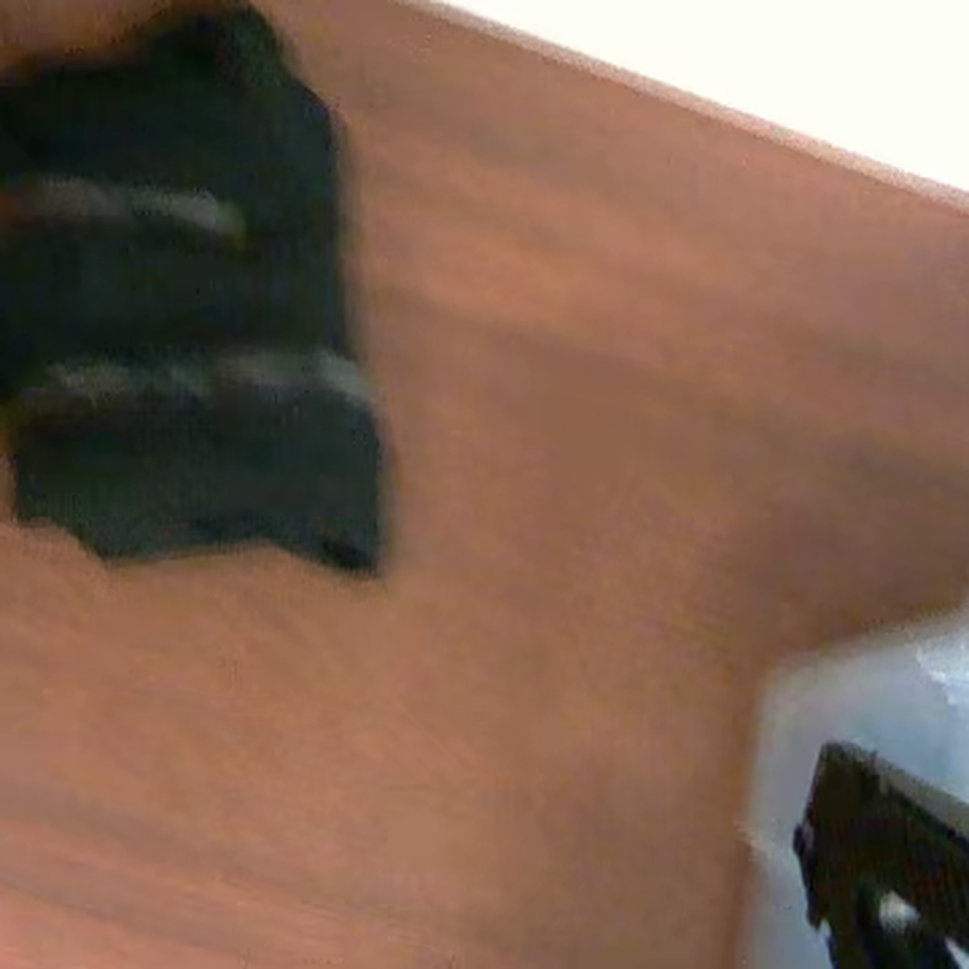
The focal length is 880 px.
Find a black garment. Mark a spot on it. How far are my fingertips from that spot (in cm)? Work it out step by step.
Where the fingertips would meet: at (381, 796), depth: about 9.5 cm
Black garment: at (138, 324), depth: about 31.2 cm
Forward = object depth - fingertip depth = 31.2 - 9.5 = 21.7 cm
Right of the fingertips: about -8.9 cm
Down from the fingertips: about -9.2 cm
Total distance = sqrt(forward^2 + right^2 + down^2) = sqrt(21.7^2 + (-8.9)^2 + (-9.2)^2) = 25.2 cm
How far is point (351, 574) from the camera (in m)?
0.344
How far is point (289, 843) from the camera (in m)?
0.318
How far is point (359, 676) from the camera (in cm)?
33.5
